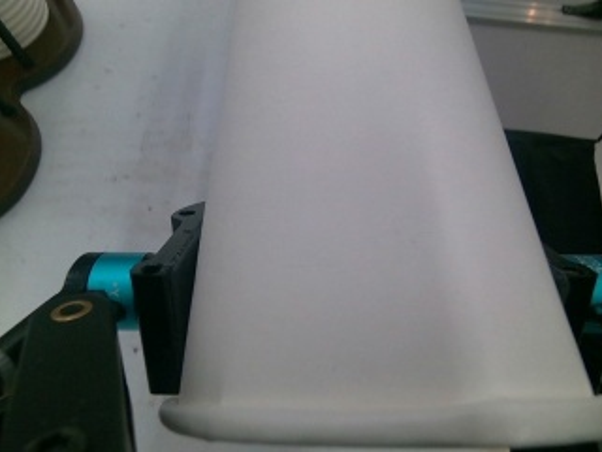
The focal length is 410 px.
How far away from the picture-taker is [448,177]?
2.95 inches

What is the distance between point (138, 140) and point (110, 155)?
19mm

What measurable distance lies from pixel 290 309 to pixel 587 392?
0.158 ft

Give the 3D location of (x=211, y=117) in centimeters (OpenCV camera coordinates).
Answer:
(-5.9, -7.1, 26.9)

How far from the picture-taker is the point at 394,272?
0.070 m

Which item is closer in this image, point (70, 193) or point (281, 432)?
point (281, 432)

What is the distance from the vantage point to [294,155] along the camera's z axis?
0.259 ft

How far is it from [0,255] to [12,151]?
0.062 meters

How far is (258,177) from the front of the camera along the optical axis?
0.258 ft

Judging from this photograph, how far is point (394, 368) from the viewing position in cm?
6.4

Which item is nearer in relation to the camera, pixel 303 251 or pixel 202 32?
pixel 303 251

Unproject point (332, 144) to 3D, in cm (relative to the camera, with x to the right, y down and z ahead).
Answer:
(0.6, -1.6, 7.9)

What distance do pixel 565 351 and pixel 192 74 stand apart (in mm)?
277

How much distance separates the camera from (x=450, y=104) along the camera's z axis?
8.1 cm

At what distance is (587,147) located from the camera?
0.408m

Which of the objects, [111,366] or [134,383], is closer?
[111,366]

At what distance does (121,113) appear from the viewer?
268 millimetres
